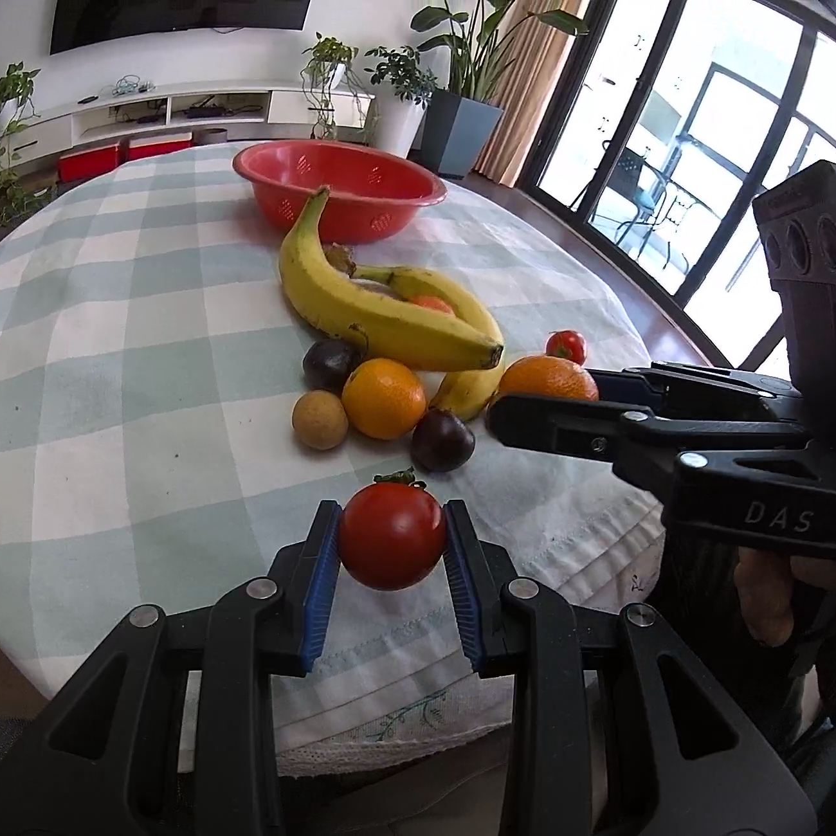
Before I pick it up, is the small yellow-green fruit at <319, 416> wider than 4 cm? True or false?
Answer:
False
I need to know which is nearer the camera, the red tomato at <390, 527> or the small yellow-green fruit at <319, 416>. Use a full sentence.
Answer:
For the red tomato at <390, 527> versus the small yellow-green fruit at <319, 416>, closer to the camera is the red tomato.
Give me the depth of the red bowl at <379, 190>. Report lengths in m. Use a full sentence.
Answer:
The red bowl at <379, 190> is at a depth of 0.384 m.
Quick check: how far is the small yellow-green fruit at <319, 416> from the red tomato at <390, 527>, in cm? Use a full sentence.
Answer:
The Euclidean distance from the small yellow-green fruit at <319, 416> to the red tomato at <390, 527> measures 8.4 cm.
